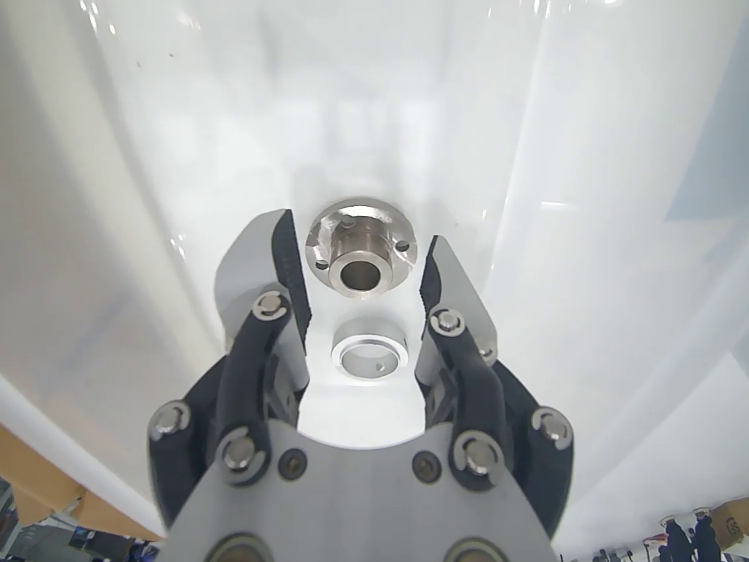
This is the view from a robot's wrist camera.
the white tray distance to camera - 5.7 inches.
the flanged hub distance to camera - 5.5 inches.
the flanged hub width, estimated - 2.1 inches.
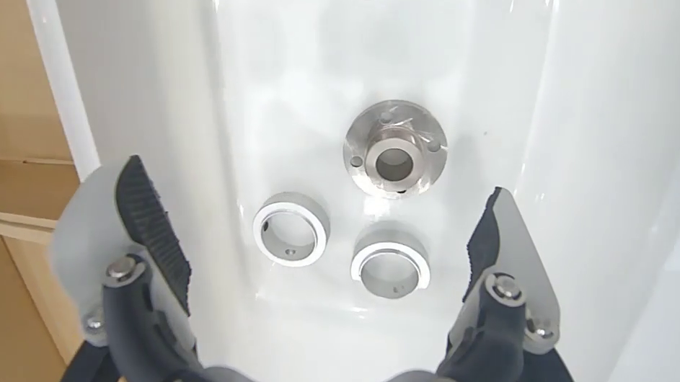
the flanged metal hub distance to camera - 7.0 inches.
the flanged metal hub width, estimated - 2.2 inches.
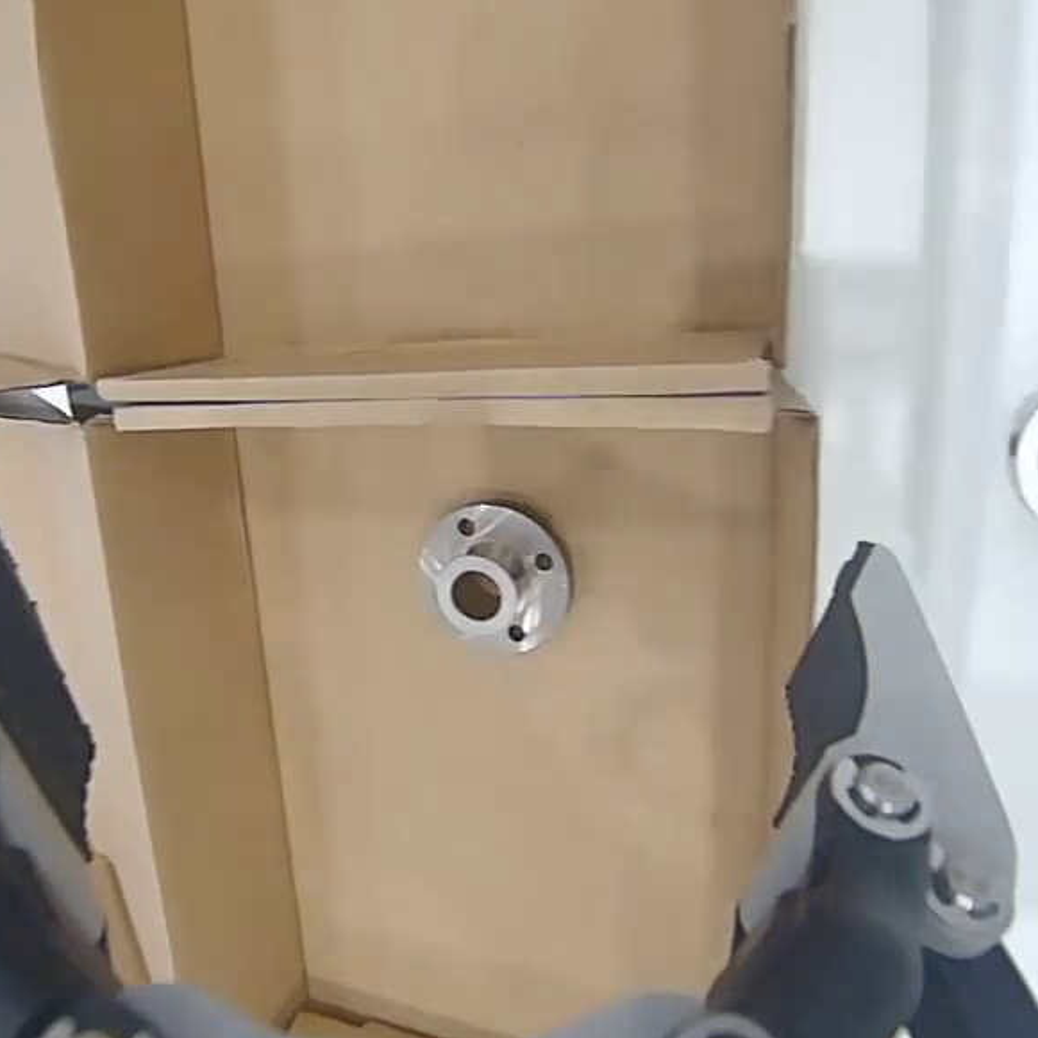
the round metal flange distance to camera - 11.4 inches.
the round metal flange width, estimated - 1.9 inches.
